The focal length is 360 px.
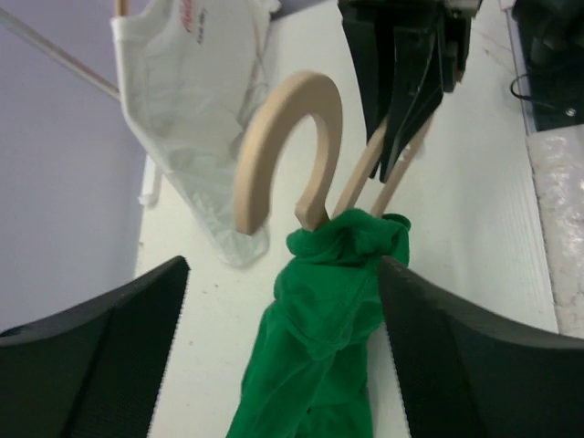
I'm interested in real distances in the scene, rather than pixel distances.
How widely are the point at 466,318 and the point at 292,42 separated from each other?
711 millimetres

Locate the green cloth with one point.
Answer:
[328,319]

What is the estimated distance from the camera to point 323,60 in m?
0.644

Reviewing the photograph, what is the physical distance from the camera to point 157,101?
44.6 cm

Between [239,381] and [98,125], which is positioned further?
[98,125]

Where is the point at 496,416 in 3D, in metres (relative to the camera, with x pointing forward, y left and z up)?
(0.068, -0.038, -0.038)

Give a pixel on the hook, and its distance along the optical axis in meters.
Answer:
(262, 143), 0.112 meters

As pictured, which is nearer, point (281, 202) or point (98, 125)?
point (281, 202)

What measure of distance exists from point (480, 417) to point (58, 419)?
88 mm

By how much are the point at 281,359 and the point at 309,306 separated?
0.032m

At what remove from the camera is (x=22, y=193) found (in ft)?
1.907

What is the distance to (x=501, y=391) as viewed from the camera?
6.6 cm

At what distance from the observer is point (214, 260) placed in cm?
64.3

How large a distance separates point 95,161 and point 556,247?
78.2 cm

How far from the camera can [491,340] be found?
0.069 m

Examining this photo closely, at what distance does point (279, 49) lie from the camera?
696mm

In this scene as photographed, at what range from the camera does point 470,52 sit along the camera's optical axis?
0.528 meters

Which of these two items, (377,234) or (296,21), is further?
(296,21)

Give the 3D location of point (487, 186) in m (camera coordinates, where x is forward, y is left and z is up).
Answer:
(0.473, -0.254, 0.047)
